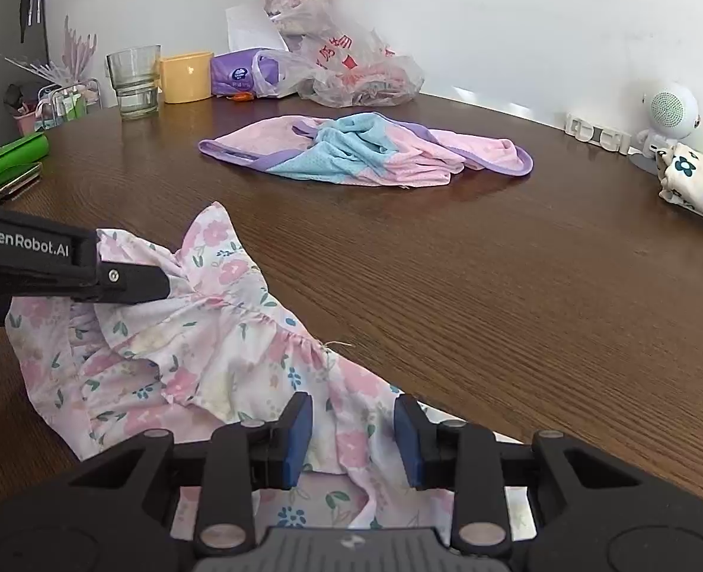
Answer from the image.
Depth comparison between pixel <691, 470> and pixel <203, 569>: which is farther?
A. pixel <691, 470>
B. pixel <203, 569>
A
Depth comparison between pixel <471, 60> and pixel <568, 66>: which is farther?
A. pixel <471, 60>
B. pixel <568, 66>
A
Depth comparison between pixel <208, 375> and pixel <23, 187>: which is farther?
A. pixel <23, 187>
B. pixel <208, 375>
A
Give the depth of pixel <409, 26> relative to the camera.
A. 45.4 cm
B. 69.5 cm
B
